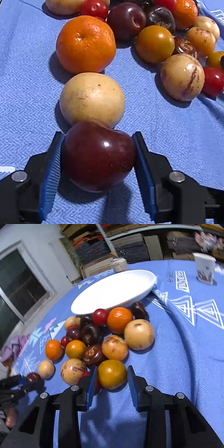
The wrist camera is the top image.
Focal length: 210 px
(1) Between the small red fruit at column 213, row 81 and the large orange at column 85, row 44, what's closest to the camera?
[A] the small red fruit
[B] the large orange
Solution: B
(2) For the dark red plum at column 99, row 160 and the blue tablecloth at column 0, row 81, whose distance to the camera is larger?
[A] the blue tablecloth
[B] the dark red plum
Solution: A
